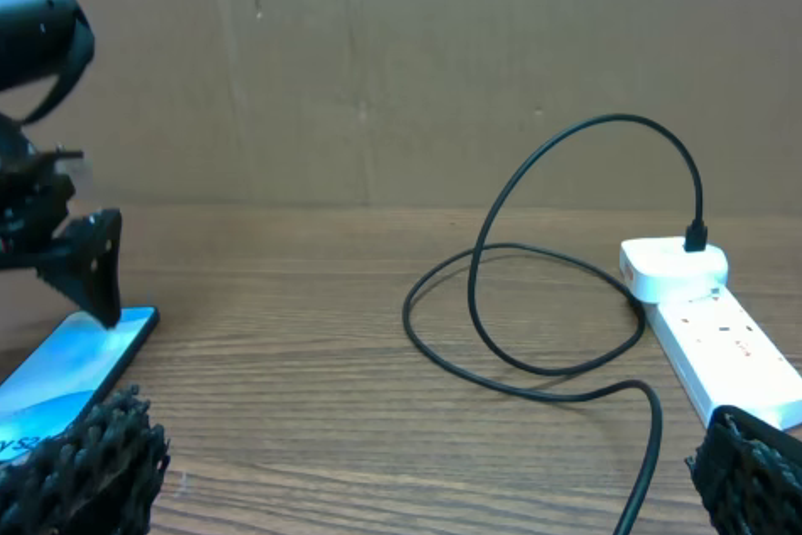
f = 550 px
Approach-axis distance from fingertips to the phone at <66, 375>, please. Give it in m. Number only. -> 0.229
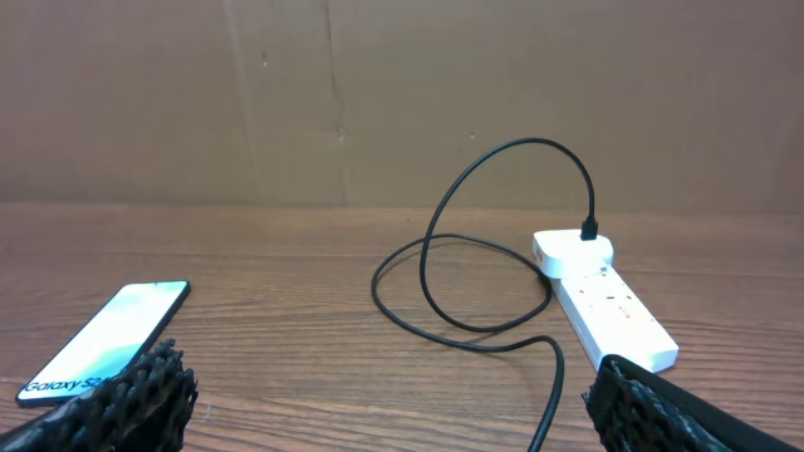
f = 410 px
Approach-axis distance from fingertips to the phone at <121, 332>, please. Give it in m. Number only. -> 0.229
